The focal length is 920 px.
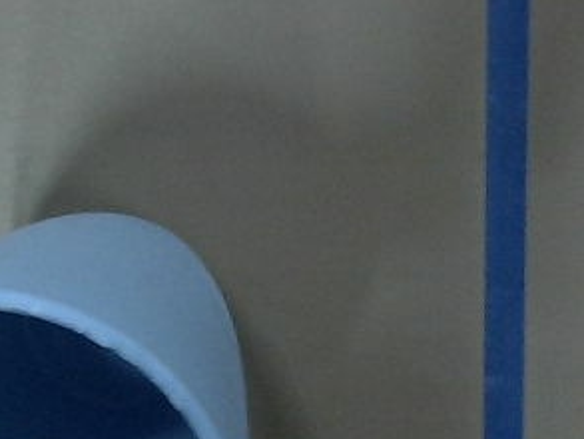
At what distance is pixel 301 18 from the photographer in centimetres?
21.8

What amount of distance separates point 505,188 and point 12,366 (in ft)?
0.417

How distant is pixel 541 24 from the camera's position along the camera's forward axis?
0.718 ft

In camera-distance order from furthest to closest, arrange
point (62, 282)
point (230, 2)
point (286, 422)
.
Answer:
point (286, 422) > point (230, 2) > point (62, 282)

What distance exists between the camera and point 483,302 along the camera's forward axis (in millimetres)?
235

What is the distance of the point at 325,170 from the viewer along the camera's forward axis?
0.746 ft

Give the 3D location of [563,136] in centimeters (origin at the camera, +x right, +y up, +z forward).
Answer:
(6.5, 2.0, 22.5)

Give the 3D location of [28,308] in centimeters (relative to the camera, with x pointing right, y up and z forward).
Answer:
(-4.0, -1.4, 14.0)

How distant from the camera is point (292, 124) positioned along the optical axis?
0.225m

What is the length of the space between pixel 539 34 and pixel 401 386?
0.093m

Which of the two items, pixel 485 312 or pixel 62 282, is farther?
pixel 485 312

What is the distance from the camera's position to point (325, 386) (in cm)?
24.1

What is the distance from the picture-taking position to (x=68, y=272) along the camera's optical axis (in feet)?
0.529

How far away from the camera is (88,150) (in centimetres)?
22.7

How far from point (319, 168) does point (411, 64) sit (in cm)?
3.3

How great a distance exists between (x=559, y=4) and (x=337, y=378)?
106 millimetres

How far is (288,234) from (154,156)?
3.8cm

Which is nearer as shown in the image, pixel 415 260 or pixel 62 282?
pixel 62 282

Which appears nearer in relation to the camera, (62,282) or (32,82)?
(62,282)

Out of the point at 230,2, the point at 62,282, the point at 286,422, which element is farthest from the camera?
the point at 286,422

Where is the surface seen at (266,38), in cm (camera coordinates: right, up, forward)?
(-0.6, 4.3, 22.0)

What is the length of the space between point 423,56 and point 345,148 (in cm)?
2.9

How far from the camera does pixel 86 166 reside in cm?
22.8
